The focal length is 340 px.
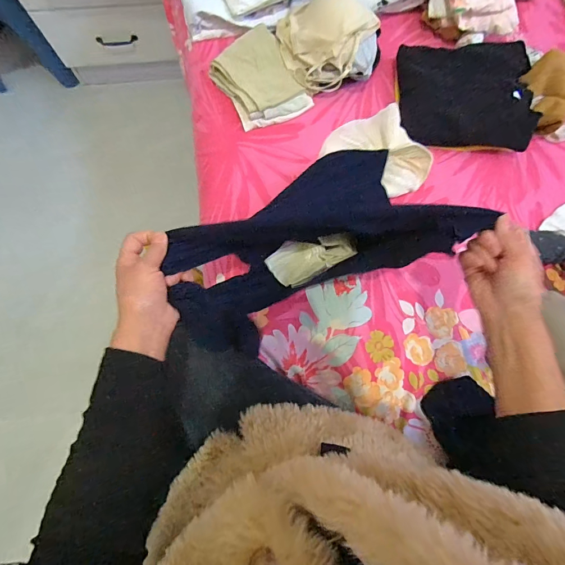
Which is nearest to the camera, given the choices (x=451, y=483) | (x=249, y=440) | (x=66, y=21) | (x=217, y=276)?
(x=451, y=483)

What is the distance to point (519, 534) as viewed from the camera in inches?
7.34

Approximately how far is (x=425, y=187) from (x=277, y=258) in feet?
1.034

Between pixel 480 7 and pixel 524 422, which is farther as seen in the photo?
pixel 480 7

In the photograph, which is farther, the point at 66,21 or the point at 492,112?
the point at 66,21

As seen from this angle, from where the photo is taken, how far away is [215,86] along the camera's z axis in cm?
67.6

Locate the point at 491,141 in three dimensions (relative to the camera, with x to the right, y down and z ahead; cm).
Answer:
(38.4, -26.0, 63.3)

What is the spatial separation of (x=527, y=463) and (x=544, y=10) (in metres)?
0.906

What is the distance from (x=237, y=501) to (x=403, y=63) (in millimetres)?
746

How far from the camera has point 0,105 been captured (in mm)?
1106

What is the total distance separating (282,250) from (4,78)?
4.101ft

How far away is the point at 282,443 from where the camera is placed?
36.4cm

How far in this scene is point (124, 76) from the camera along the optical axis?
1.135m

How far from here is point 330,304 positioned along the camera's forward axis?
0.580 metres

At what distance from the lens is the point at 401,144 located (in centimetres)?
59.7

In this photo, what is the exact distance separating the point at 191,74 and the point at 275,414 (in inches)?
27.05

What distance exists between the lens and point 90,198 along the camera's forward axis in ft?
3.522

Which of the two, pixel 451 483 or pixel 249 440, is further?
pixel 249 440

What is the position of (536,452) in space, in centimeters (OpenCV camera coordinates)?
(29.0, 19.5, 39.3)

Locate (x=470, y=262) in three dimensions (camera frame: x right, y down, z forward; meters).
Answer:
(0.224, -0.024, 0.409)

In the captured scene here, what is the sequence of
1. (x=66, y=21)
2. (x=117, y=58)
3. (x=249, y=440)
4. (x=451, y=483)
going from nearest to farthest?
(x=451, y=483)
(x=249, y=440)
(x=66, y=21)
(x=117, y=58)

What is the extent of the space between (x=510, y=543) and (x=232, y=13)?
33.06 inches

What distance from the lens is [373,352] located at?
561 millimetres
